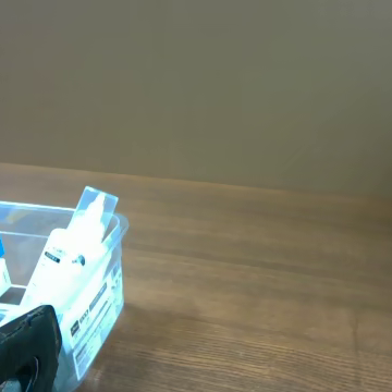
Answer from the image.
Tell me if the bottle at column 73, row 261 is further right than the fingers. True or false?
False

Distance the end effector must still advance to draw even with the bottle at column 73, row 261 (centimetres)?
17.0 centimetres

